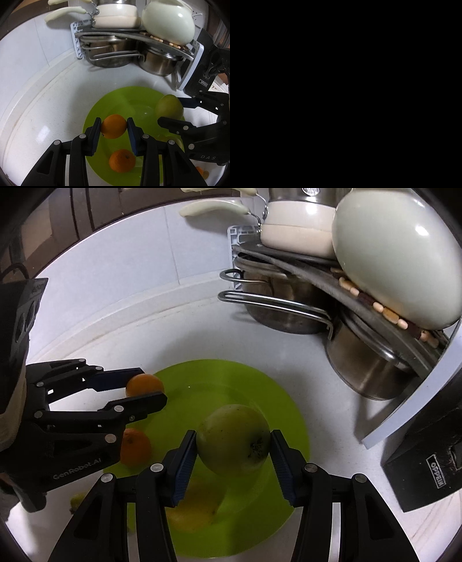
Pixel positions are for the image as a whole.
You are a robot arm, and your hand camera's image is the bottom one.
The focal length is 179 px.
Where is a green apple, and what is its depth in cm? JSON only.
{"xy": [233, 442], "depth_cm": 9.4}
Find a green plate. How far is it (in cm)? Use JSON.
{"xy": [277, 395], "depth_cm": 18.6}
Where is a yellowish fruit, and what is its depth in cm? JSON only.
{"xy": [196, 507], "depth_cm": 10.1}
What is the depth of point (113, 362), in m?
0.27
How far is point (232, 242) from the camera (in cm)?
27.1
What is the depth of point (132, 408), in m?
0.12
